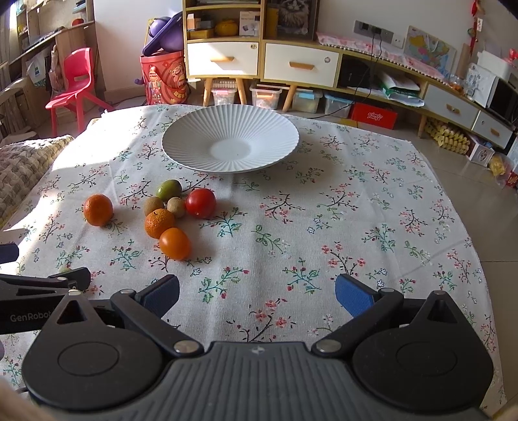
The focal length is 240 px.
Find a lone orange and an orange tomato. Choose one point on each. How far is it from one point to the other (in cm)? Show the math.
Lone orange: pixel (98, 209), depth: about 25.2 cm
Orange tomato: pixel (174, 243), depth: about 23.6 cm
Offset in the image plane: about 11.8 cm
Depth offset = 25.2 - 23.6 = 1.6 cm
Total distance = sqrt(offset in the image plane^2 + depth offset^2) = sqrt(11.8^2 + 1.6^2) = 11.9 cm
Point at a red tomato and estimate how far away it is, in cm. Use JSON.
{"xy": [201, 202], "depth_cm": 27.2}
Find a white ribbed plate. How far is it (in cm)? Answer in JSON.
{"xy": [181, 142], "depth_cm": 35.3}
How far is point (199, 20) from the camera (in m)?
0.883
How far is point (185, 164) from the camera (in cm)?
29.5
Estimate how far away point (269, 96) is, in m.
1.186
